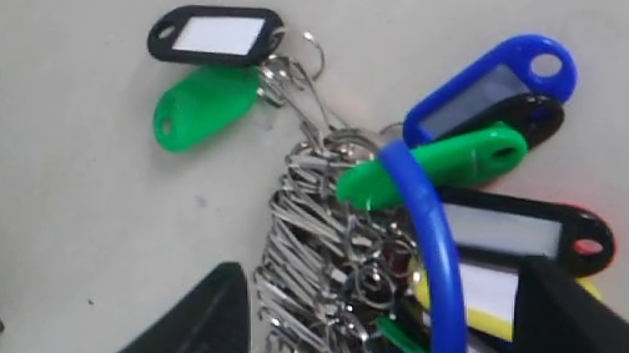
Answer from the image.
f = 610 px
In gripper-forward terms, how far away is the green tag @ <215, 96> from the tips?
86 millimetres
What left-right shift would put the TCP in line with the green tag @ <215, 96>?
left: 51 millimetres
